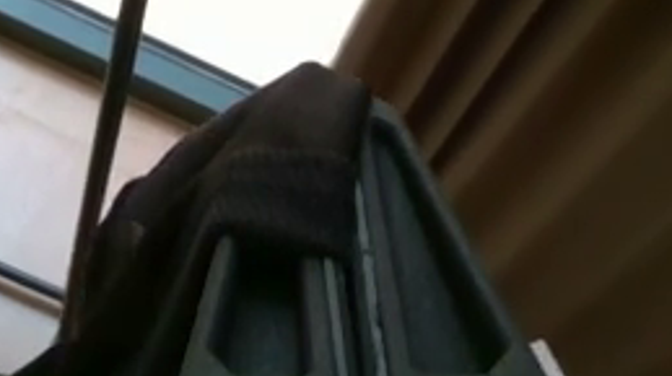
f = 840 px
the spot at pixel x=307, y=32 depth value = 1.4 meters.
the spot at pixel x=76, y=193 distance from lens = 1.4 meters.
the spot at pixel x=63, y=149 z distance from camera = 1.4 meters.
the spot at pixel x=40, y=283 z distance from camera = 1.2 meters.
3D dist the spot at pixel x=76, y=193 to the spot at pixel x=307, y=32 = 0.5 meters.
distance between the spot at pixel x=229, y=53 and the spot at pixel x=63, y=149 = 0.3 meters.
depth at the spot at pixel x=229, y=53 = 1.5 meters.
